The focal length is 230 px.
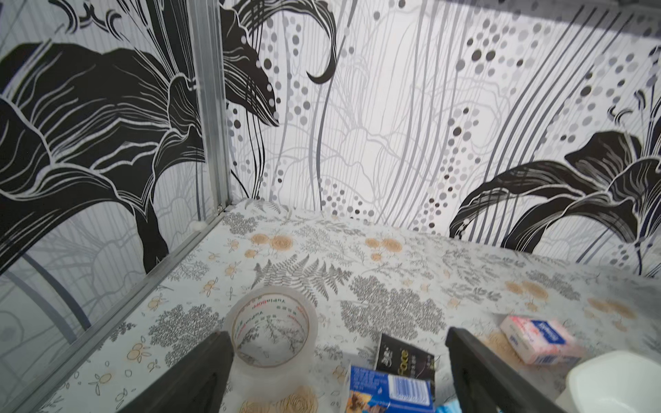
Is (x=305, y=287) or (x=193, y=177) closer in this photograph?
(x=305, y=287)

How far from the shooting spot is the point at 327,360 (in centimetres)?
26.9

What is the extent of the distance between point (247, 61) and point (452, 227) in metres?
0.53

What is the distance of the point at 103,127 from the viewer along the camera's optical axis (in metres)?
0.28

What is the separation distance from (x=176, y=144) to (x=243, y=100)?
0.14 m

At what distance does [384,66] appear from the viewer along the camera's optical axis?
1.321 ft

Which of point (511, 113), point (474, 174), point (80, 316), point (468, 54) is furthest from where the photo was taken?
point (474, 174)

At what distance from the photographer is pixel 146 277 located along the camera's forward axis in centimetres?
36.3

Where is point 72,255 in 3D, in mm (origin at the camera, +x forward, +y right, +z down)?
(267, -301, 52)

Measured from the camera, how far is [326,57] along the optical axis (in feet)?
1.33

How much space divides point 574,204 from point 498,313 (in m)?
0.30

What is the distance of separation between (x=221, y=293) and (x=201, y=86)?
336 mm

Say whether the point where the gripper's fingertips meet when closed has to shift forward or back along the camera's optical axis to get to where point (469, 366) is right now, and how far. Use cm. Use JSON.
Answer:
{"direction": "back", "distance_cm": 1.7}

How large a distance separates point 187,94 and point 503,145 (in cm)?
57.8

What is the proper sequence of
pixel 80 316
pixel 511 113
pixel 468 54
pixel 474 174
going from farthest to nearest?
pixel 474 174
pixel 511 113
pixel 468 54
pixel 80 316

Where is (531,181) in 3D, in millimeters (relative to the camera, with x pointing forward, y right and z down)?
(470, 398, -51)

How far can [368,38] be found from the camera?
384 millimetres

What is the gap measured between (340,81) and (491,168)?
341mm

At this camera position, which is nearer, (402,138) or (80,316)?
(80,316)

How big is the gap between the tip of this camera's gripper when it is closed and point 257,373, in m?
0.16

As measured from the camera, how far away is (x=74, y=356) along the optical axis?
23.7 cm

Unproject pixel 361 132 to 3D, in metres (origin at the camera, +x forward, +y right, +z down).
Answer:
(0.460, 0.055, -0.139)

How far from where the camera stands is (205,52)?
39.7cm

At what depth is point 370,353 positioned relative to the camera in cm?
28.5

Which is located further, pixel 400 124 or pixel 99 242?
pixel 400 124

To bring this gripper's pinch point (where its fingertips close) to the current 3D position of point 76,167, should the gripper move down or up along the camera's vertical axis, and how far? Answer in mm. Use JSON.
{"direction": "up", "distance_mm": 93}

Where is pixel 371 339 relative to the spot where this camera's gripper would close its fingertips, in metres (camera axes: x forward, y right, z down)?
(0.204, 0.048, 0.109)
